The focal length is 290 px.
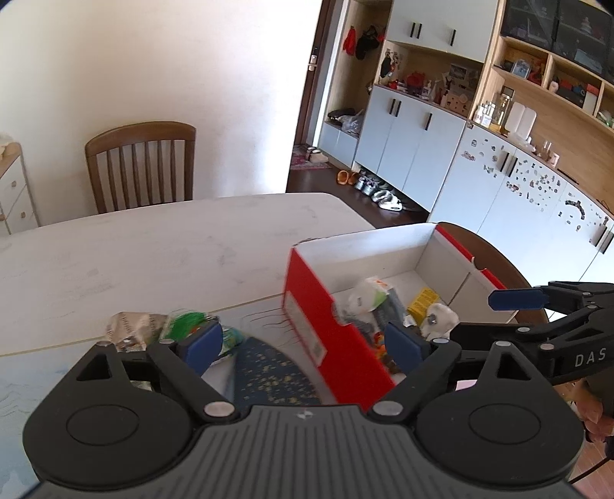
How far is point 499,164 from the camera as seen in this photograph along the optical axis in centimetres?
150.4

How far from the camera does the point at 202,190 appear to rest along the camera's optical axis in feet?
4.203

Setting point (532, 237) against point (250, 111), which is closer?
point (250, 111)

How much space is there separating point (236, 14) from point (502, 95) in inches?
74.05

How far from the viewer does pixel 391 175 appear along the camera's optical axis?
93.32 inches

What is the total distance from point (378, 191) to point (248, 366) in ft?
7.801

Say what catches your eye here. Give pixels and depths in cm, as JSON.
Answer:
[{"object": "crumpled wrapper", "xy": [131, 326], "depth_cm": 27.3}]

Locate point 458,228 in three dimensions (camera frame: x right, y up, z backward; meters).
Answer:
(0.404, 0.070, -0.675)

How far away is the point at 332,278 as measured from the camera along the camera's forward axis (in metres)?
0.415

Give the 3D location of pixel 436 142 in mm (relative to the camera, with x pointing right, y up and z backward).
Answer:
(998, 856, -1888)

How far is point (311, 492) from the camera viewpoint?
0.110 ft

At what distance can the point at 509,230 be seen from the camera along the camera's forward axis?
1.559 meters

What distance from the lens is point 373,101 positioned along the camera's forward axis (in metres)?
2.295

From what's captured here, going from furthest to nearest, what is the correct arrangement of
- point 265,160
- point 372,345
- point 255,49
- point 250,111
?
point 265,160 → point 250,111 → point 255,49 → point 372,345

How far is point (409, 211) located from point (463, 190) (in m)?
0.642

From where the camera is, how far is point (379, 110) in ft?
7.442

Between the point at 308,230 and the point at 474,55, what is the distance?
1.957 metres

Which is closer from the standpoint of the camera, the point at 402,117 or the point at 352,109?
the point at 402,117
